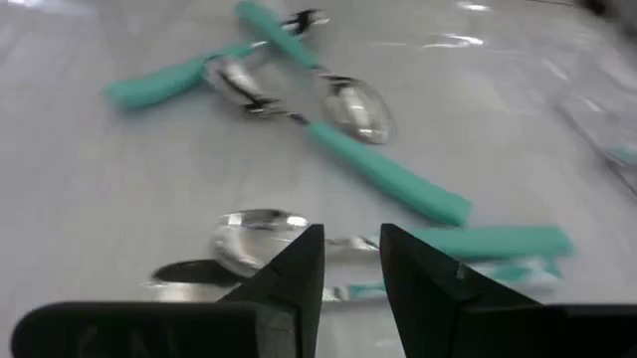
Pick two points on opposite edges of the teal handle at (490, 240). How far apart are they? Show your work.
Physical size ≈ 1.8 cm
Edges: (490, 227), (491, 259)
Apparent size = √((491 - 490)² + (259 - 227)²) = 32 px
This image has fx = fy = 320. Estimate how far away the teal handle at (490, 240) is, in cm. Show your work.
Distance from the camera = focal length · physical size / apparent size = 320 · 1.8 / 32 = 18.0 cm
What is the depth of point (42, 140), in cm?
18.0
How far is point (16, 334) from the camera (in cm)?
3.5
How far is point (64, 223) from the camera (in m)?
0.153
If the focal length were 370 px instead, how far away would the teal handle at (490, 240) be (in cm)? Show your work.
Distance from the camera = focal length · physical size / apparent size = 370 · 1.8 / 32 = 20.8 cm
